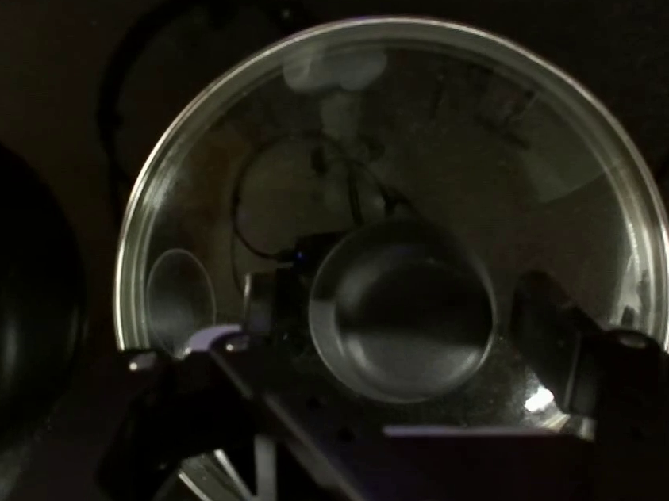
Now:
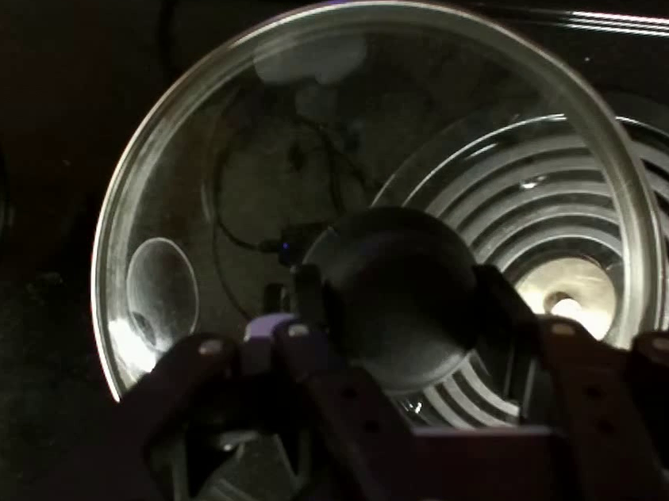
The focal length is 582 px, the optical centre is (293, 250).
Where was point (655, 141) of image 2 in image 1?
out of view
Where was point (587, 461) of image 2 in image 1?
on the gripper
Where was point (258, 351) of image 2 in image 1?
on the gripper
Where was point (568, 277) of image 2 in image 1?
out of view
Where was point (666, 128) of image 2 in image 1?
out of view
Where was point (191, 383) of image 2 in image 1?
on the gripper
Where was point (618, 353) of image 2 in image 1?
on the gripper
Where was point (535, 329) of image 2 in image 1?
on the gripper
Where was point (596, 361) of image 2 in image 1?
on the gripper
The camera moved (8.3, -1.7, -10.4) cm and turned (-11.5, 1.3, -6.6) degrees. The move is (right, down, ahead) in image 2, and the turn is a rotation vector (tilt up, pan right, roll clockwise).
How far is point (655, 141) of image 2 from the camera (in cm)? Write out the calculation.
Match in image 1: out of view, so can't triangulate
Depth ≈ 30.1 cm
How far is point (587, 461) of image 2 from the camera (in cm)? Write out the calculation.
Match in image 1: it moves with the camera, so can't triangulate
Depth ≈ 8.2 cm
